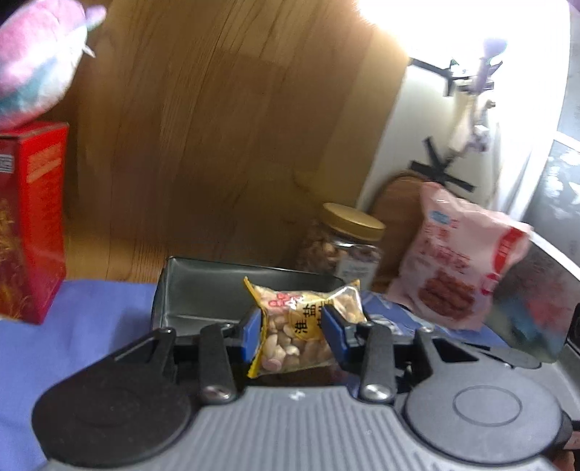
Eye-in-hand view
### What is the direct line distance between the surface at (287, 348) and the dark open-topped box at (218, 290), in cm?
Close to 16.0 cm.

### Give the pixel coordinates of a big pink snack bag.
(460, 275)

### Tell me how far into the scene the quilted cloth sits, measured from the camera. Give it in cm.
I can't spot any quilted cloth.

